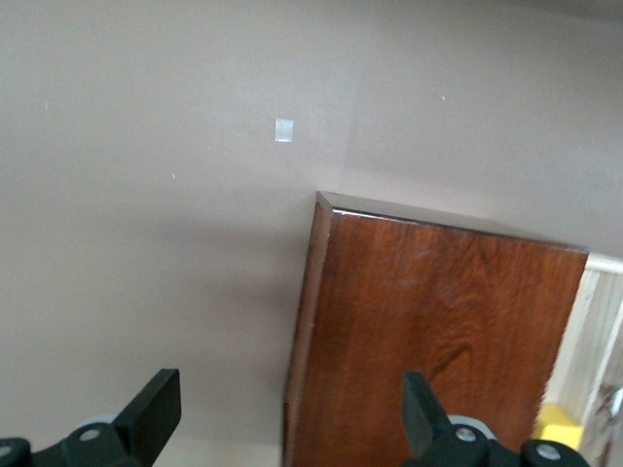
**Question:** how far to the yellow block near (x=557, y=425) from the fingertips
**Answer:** 44.9 cm.

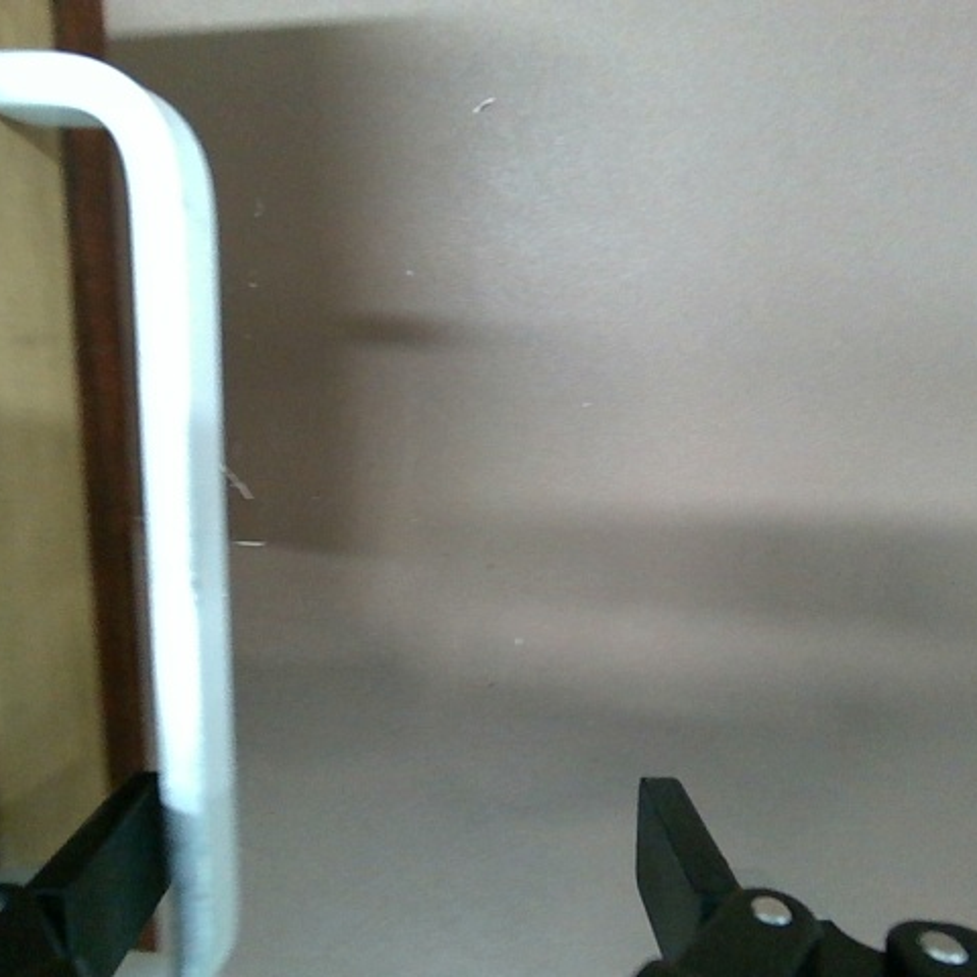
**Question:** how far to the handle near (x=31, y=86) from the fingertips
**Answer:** 14.3 cm.

